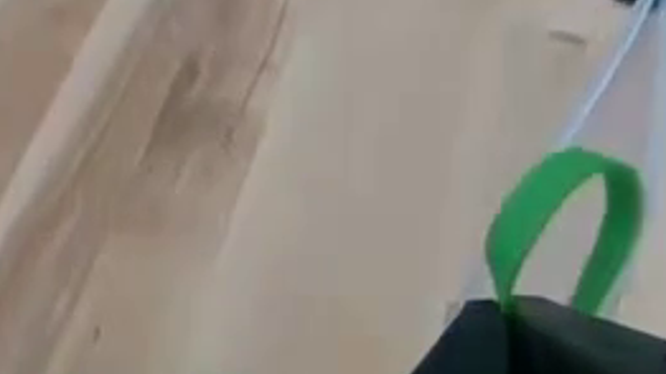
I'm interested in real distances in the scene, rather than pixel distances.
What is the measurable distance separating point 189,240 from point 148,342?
0.140 ft

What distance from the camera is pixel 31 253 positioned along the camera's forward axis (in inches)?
12.60

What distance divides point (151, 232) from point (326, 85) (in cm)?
10.1

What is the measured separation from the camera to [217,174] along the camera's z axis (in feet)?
1.121

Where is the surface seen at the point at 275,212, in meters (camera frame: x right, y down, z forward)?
(-0.022, 0.010, 0.333)

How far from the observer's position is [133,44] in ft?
1.228

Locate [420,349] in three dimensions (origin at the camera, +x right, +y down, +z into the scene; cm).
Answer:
(3.3, 6.1, 30.5)

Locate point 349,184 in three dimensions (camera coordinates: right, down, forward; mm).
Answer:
(8, -1, 341)

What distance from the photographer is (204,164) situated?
34.4cm

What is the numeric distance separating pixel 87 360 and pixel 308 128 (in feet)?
0.417

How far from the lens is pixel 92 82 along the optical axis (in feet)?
1.189

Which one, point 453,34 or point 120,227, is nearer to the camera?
point 120,227

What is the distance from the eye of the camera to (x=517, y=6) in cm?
39.9

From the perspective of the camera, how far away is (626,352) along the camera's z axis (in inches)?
3.05

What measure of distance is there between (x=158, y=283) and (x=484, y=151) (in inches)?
5.68

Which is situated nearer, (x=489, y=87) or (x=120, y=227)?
(x=120, y=227)

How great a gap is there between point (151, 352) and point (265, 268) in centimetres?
5.1

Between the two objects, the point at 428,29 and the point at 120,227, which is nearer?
the point at 120,227

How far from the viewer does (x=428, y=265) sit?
32.3 centimetres

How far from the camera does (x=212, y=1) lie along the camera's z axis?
15.37 inches

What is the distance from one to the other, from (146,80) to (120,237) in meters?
0.077
